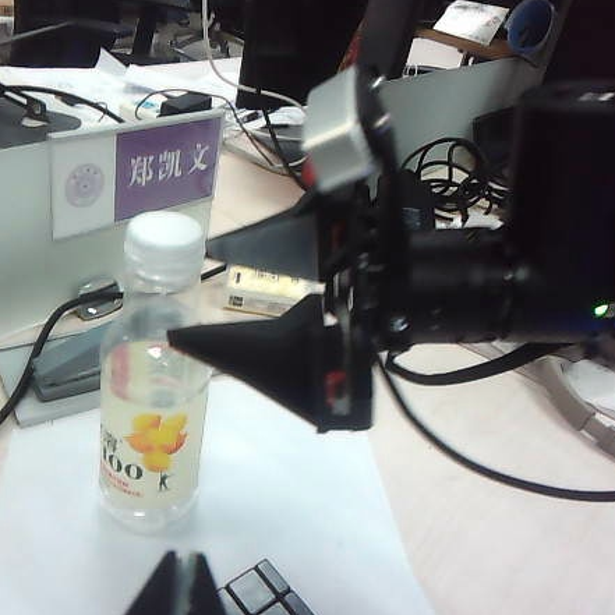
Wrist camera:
How far is the bottle @ [154, 380] from my fingertips?
247 mm.

Distance from the jaw tips to the white cap @ [165, 243] along the approach axis?
220 mm.

how much do we shift the wrist sideways to center the fingers on the white cap @ [165, 243]
32 mm to the left.

